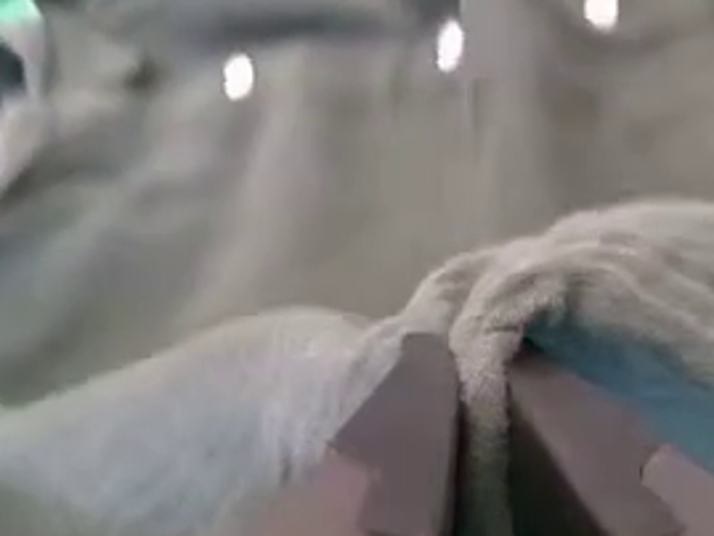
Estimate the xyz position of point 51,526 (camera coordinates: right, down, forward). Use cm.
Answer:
(-7.1, 6.0, 20.4)

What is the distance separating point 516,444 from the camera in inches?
3.39

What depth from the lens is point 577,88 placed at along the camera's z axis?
0.25 meters

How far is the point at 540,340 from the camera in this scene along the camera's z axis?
0.364 feet

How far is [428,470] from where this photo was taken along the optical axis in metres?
0.07

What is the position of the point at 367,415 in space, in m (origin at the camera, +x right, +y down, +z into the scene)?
(0.001, 0.014, 0.081)

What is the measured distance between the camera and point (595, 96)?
0.25 meters

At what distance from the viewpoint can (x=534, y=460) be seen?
0.08 m

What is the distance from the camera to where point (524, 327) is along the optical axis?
0.352 feet

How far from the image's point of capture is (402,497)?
2.57 inches

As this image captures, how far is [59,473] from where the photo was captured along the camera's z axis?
20.7 centimetres
